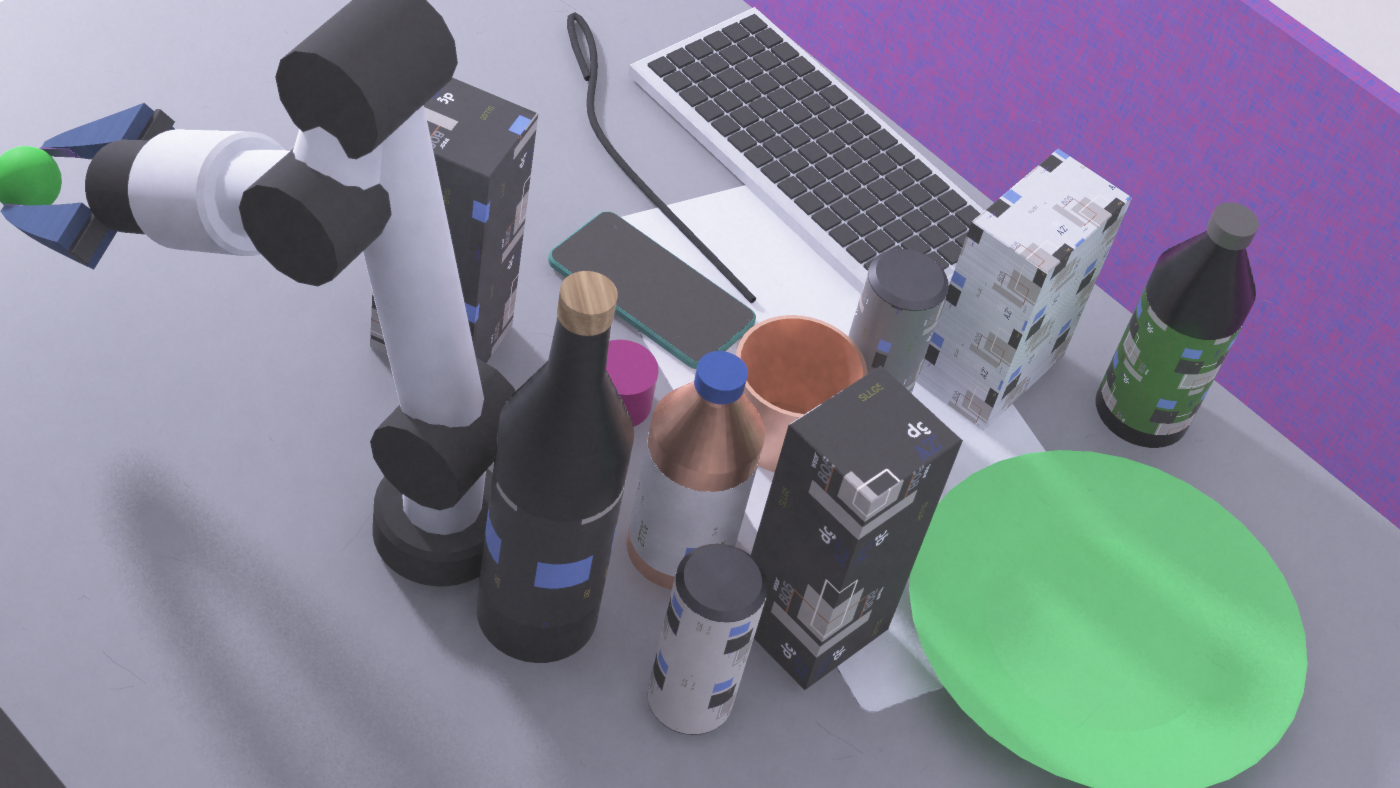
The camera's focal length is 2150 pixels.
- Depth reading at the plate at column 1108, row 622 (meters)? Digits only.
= 1.40
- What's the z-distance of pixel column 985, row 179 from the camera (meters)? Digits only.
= 1.98
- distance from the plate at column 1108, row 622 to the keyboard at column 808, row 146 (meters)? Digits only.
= 0.44
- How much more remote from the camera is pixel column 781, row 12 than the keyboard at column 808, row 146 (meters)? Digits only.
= 0.46
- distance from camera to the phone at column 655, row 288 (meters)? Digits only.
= 1.52
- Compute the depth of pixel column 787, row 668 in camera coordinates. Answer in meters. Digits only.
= 1.34
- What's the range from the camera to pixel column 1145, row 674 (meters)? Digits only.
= 1.37
